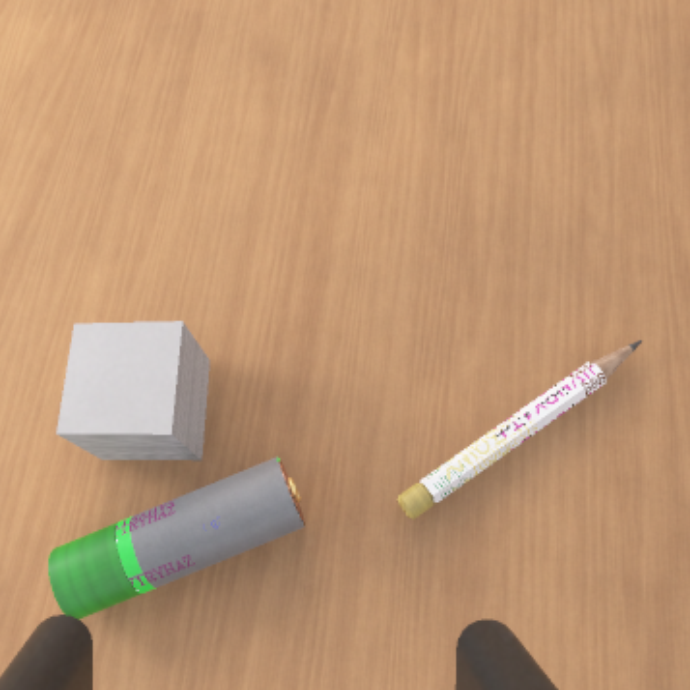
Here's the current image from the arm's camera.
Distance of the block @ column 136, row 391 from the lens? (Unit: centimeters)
19.2 centimeters

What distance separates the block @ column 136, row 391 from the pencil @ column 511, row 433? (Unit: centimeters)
10.7 centimeters

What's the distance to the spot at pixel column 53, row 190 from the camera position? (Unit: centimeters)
25.9 centimeters

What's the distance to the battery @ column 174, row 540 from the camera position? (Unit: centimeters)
18.9 centimeters

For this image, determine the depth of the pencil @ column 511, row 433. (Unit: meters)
0.208 meters

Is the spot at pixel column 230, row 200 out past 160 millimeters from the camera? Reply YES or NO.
YES

